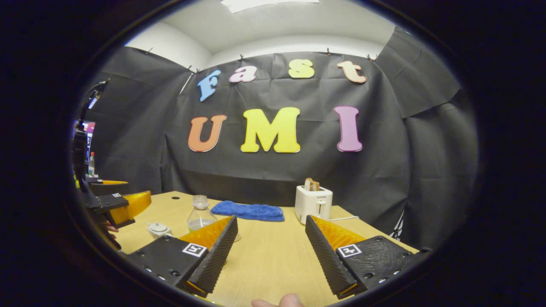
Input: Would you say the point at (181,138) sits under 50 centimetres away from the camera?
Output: no
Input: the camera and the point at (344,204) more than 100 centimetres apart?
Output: no
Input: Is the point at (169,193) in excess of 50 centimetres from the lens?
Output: yes
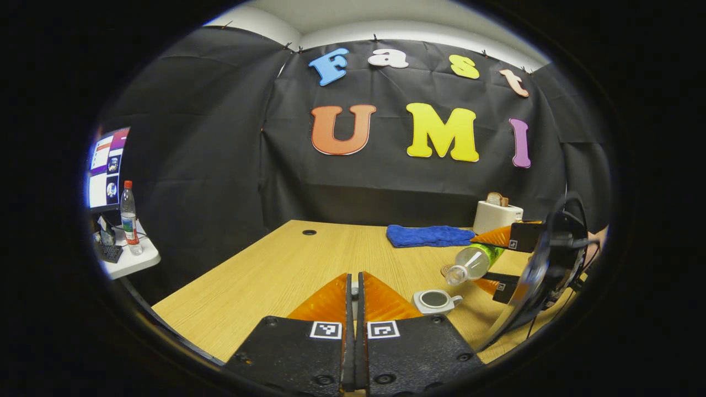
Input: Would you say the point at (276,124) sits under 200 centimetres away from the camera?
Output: yes
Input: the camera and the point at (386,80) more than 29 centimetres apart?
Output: yes
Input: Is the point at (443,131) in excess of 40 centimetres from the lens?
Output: yes
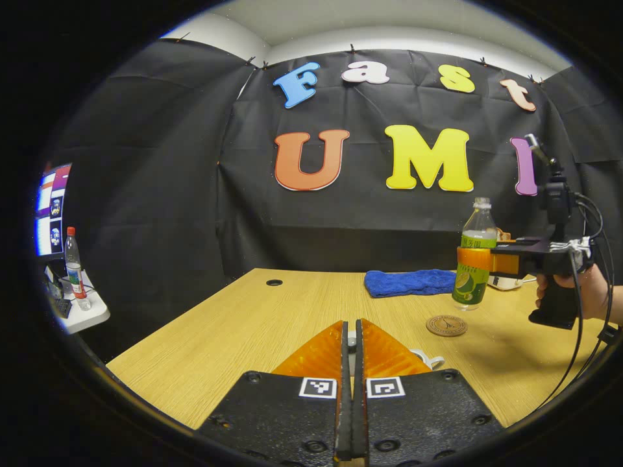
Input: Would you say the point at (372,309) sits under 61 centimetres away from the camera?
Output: yes
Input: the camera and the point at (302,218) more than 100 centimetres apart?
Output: no
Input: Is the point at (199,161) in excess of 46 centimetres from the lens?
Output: yes
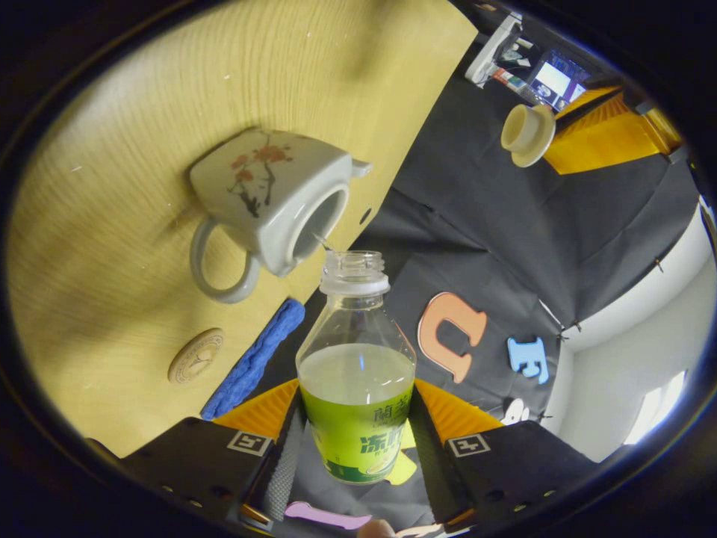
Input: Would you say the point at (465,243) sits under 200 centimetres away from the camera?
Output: yes
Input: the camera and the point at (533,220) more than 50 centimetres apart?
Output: yes
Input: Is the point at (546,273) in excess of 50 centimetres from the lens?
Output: yes
